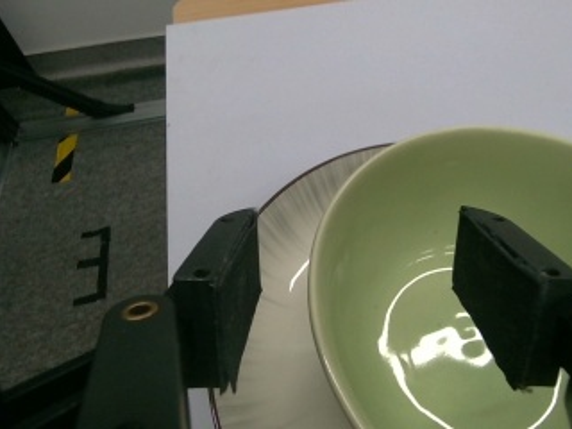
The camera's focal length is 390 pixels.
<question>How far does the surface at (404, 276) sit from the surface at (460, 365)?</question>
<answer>~4.0 cm</answer>
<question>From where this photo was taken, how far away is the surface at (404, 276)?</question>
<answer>~16.1 cm</answer>
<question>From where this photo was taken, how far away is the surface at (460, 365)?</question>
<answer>~14.6 cm</answer>
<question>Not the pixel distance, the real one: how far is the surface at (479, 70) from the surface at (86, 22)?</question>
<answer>~122.8 cm</answer>
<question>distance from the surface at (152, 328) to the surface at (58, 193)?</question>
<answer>~100.3 cm</answer>
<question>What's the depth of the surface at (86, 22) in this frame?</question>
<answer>~115.6 cm</answer>
